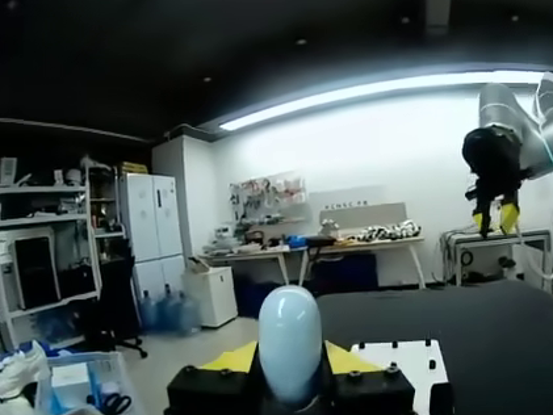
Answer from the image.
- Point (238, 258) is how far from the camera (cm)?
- About 317.8 cm
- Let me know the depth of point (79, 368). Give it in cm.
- About 44.6 cm
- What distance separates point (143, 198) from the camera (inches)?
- About 126.4 in
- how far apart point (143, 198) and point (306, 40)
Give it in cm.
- About 283.3 cm
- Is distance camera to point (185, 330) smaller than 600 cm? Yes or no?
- Yes
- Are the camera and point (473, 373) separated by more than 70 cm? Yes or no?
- No
